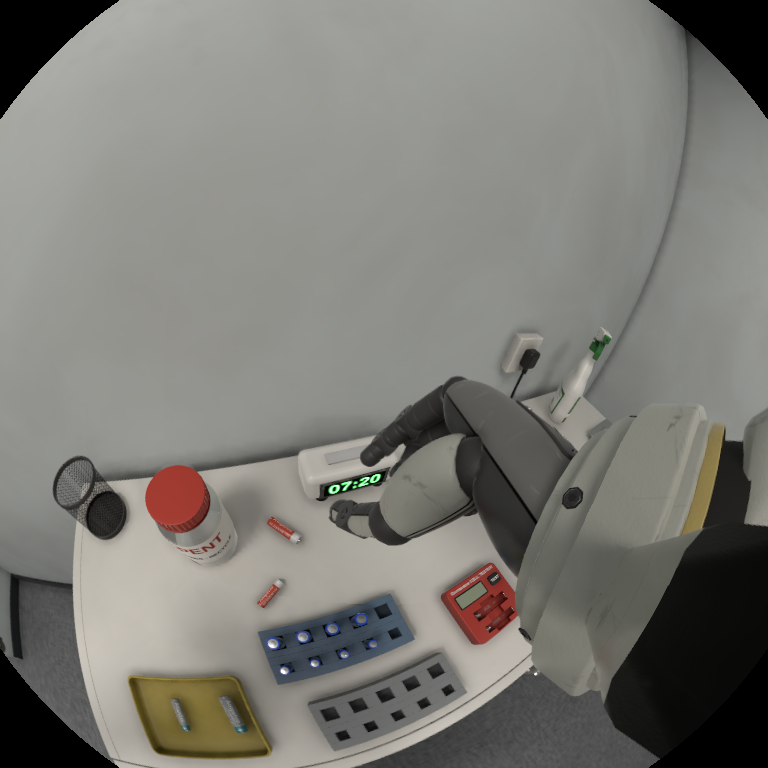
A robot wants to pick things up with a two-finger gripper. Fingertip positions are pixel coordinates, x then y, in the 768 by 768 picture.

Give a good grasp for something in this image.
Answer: [[371, 673], [405, 729]]

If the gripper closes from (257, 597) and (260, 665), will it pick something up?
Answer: No

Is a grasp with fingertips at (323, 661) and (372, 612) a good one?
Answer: No

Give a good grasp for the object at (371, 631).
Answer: [[322, 608], [352, 672]]

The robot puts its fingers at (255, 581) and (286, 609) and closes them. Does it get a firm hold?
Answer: Yes

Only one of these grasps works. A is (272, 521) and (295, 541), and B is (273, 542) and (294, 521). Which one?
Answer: B

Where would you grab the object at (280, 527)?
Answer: [[276, 541], [291, 522]]

